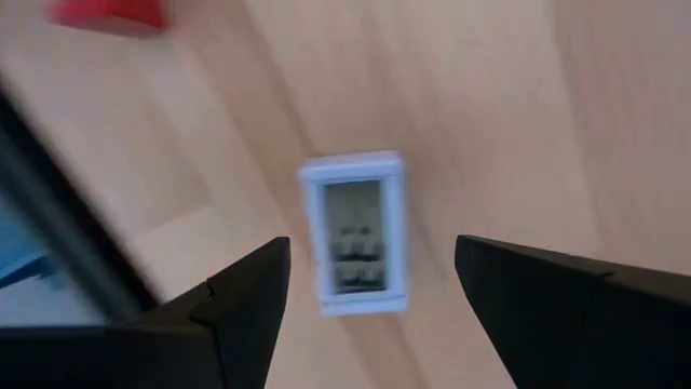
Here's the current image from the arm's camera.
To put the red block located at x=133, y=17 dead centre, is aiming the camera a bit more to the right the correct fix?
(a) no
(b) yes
a
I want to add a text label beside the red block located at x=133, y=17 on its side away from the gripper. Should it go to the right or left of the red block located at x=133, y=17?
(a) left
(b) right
a
